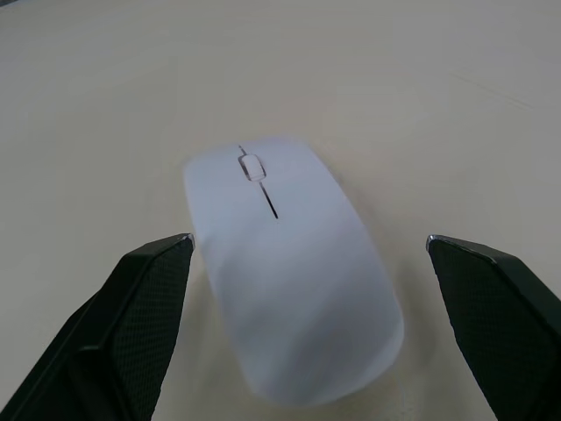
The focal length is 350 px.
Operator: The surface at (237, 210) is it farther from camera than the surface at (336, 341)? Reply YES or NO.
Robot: YES
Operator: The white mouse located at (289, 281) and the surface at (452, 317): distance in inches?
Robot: Best guess: 1.7 inches.
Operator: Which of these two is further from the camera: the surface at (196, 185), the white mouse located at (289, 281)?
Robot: The surface at (196, 185), I'd say.
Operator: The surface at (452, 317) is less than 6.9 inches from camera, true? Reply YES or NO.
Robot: YES
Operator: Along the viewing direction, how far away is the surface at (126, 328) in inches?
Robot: I'd say 2.4 inches.
